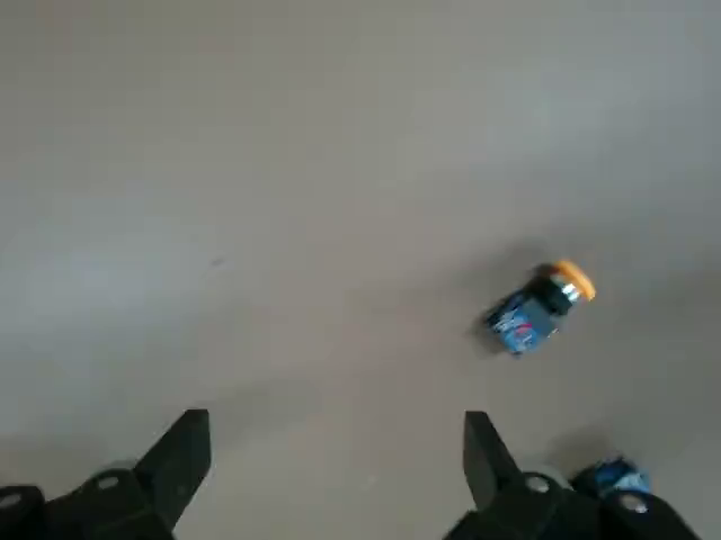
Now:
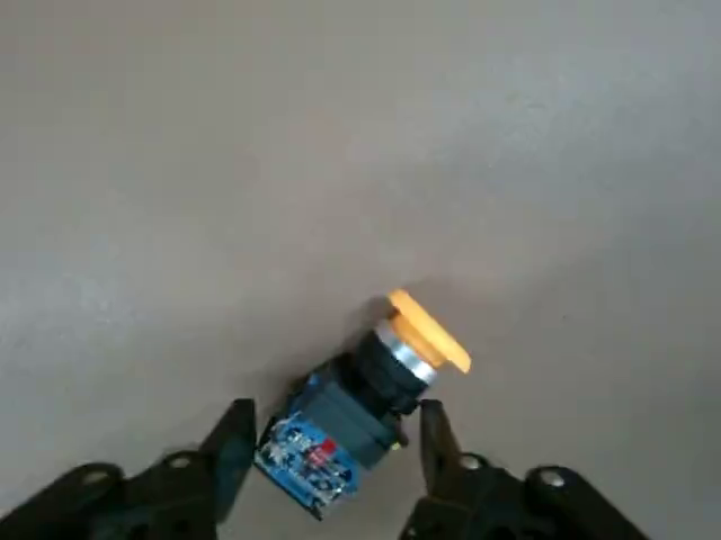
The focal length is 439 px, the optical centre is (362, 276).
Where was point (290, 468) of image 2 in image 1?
[508, 334]
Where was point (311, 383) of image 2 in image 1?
[517, 299]
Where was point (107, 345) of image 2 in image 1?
[418, 273]
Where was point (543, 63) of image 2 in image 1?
[631, 154]
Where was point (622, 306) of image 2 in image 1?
[656, 273]
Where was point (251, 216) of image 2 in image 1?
[489, 218]
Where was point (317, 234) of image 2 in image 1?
[517, 229]
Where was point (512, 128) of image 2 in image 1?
[612, 184]
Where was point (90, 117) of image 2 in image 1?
[423, 168]
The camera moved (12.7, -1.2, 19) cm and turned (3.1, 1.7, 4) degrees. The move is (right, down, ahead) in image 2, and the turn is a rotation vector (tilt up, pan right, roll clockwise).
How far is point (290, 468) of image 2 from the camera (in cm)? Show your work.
Same point in image 1: (508, 334)
Lens distortion: small
With the camera's turn undone = (508, 334) rotated by (-3.1, -1.7, -4) degrees = (499, 348)
Disparity in x = 499 - 290 = 209 px
Pixels from centre = 499 - 362 = 137 px
Depth = (focal length * move right - pixels from centre * move ahead) / disparity = (439 * 12.7 - 137 * 19) / 209 = (5575.3 - 2603) / 209 = 2972.3 / 209 = 14.2 cm
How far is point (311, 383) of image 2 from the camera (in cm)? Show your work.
Same point in image 1: (517, 299)
Lens distortion: small
With the camera's turn undone = (517, 299) rotated by (-3.1, -1.7, -4) degrees = (505, 312)
Disparity in x = 505 - 311 = 194 px
Pixels from centre = 505 - 362 = 143 px
Depth = (focal length * move right - pixels from centre * move ahead) / disparity = (439 * 12.7 - 143 * 19) / 194 = (5575.3 - 2717) / 194 = 2858.3 / 194 = 14.7 cm
